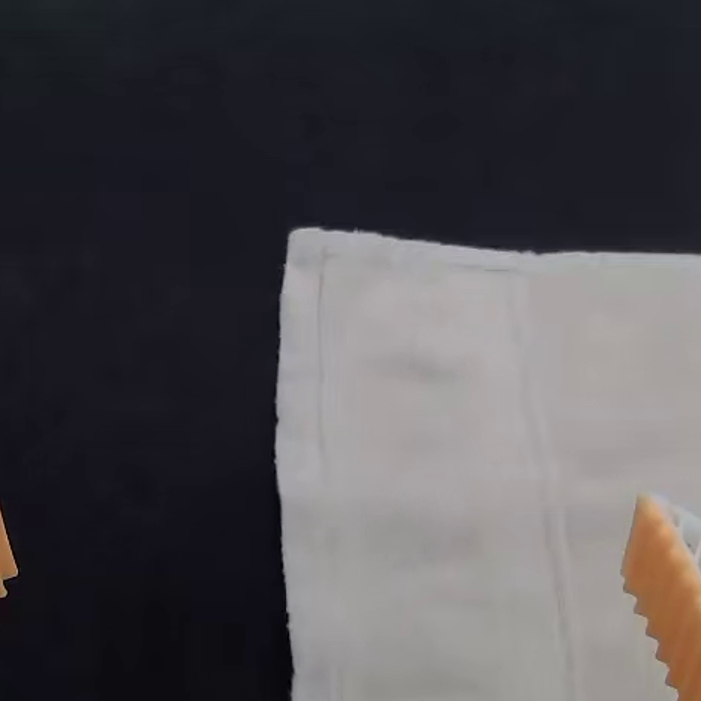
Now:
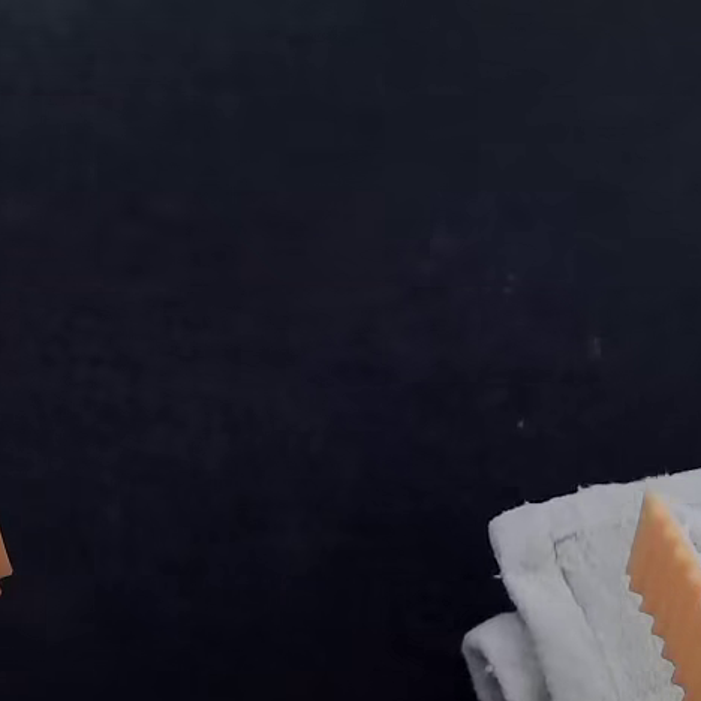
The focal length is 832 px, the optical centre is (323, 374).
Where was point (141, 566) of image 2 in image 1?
[62, 673]
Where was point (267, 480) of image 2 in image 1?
[191, 625]
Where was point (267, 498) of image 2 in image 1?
[187, 642]
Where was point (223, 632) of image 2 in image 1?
out of view
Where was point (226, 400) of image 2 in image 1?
[171, 539]
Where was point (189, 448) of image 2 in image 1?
[127, 576]
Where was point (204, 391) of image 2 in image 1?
[152, 525]
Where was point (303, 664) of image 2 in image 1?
out of view
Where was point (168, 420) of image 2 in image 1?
[113, 543]
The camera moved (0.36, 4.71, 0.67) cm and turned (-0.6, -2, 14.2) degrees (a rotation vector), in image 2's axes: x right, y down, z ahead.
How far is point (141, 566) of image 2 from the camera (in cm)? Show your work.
In image 1: (62, 673)
Lens distortion: too large to triangulate
Estimated depth ≈ 20.7 cm
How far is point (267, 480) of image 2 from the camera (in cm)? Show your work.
In image 1: (191, 625)
Lens distortion: too large to triangulate
Estimated depth ≈ 21.8 cm
